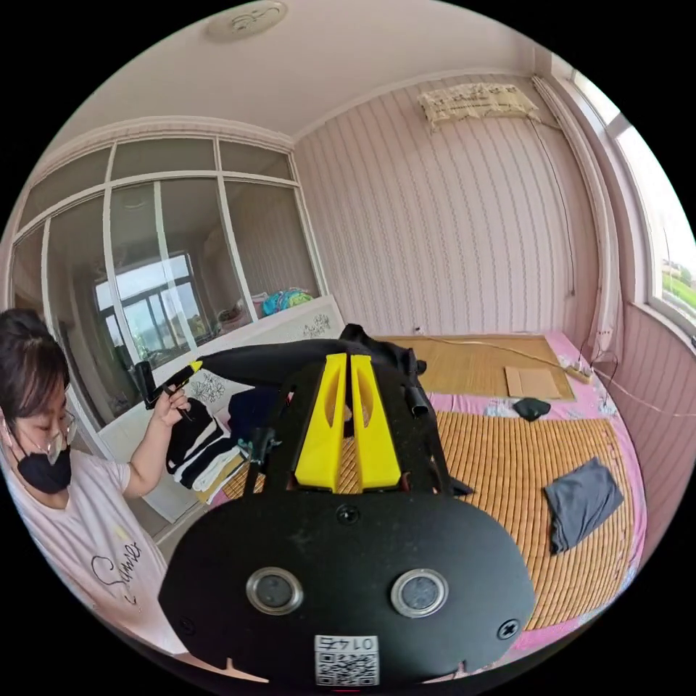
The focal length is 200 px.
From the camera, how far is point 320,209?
1.812 metres

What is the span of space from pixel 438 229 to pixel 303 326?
1.448m

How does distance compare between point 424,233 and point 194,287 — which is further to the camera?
point 424,233

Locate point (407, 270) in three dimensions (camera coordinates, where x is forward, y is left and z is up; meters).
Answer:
(1.684, -0.536, 0.761)

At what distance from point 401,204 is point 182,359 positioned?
202.1cm

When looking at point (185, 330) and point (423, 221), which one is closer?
point (185, 330)

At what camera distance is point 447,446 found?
67.0 cm

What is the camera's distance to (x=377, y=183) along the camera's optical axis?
1422 millimetres

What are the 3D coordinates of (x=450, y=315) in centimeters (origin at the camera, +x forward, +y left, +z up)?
(163.7, -91.2, 35.9)

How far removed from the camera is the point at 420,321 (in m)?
1.821

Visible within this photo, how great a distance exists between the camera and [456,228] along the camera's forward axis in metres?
1.291

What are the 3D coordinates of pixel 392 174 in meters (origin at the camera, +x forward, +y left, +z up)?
(1.319, -0.393, 1.572)

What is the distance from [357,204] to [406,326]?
1.280m

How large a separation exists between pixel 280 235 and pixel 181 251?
100.4cm

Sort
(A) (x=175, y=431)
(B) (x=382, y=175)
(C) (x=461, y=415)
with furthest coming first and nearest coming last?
(B) (x=382, y=175) > (C) (x=461, y=415) > (A) (x=175, y=431)

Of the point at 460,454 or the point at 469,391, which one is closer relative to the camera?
the point at 460,454

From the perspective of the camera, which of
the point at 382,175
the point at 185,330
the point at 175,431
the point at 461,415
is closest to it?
the point at 175,431

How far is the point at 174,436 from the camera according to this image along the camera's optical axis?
56.7cm

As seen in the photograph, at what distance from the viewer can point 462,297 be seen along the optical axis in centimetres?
151.4

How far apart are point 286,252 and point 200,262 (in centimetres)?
91.1

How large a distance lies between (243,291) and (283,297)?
1.731ft

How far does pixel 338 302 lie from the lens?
7.311 ft

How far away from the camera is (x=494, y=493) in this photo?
43.8cm
